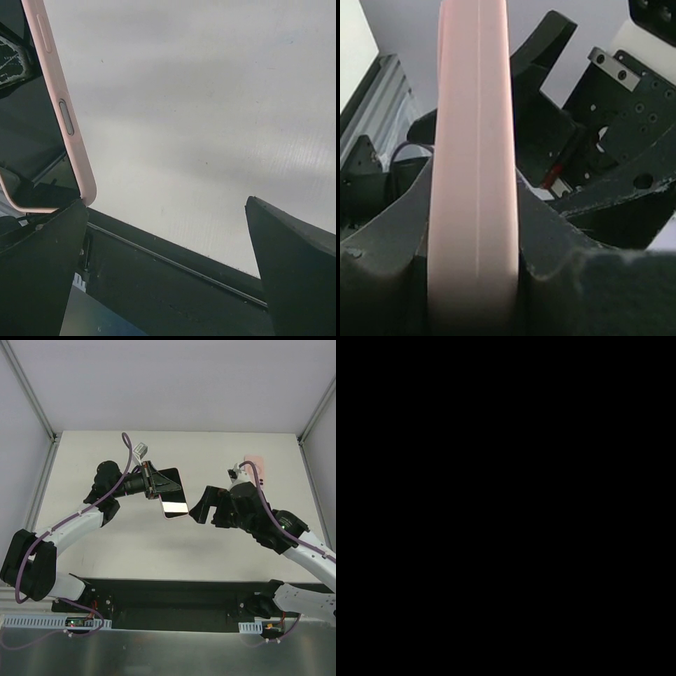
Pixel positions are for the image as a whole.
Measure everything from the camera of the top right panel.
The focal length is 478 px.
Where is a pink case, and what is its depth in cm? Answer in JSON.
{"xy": [475, 123], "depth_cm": 8.6}
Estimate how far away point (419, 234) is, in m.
0.090
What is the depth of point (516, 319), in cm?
7.1
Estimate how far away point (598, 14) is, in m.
0.746
